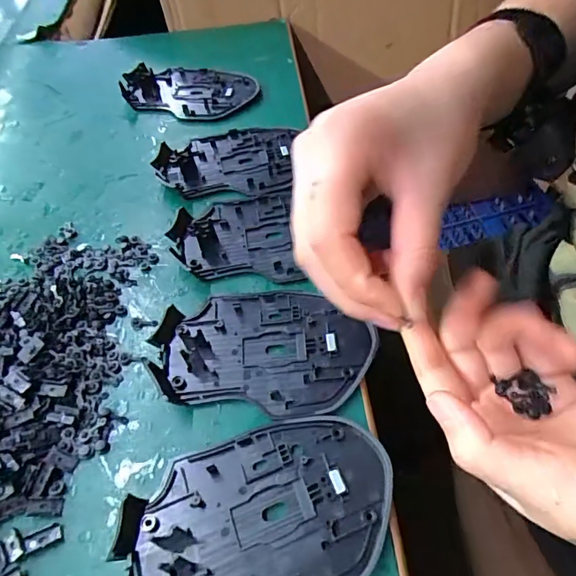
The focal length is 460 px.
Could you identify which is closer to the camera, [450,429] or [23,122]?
[450,429]

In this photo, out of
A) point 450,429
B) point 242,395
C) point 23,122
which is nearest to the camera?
point 450,429

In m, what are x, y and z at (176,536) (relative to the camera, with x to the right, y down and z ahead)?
(-0.047, 0.106, 0.201)

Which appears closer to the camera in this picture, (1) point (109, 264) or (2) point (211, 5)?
(1) point (109, 264)

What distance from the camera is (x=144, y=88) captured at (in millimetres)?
406

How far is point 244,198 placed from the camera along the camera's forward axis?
12.66 inches

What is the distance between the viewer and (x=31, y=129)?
1.280 ft

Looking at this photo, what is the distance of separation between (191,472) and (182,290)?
0.353 feet

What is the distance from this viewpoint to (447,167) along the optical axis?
18.6 centimetres

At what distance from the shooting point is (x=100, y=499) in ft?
0.708

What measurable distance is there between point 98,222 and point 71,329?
9.2cm

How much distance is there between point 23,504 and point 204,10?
520 millimetres

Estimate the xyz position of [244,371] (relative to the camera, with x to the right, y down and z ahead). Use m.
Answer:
(-0.022, 0.044, 0.244)

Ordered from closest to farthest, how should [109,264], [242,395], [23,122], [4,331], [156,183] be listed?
[242,395] < [4,331] < [109,264] < [156,183] < [23,122]

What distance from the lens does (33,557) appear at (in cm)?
20.2

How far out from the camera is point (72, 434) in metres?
0.230

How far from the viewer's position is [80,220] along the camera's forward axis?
1.058ft

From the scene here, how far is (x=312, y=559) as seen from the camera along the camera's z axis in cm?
18.9

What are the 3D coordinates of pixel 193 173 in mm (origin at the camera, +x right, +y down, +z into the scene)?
(-69, -83, 339)

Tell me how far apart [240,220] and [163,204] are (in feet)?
0.190

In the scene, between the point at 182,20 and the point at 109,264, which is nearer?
the point at 109,264

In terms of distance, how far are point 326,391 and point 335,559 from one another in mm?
74

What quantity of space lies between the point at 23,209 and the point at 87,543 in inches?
9.18
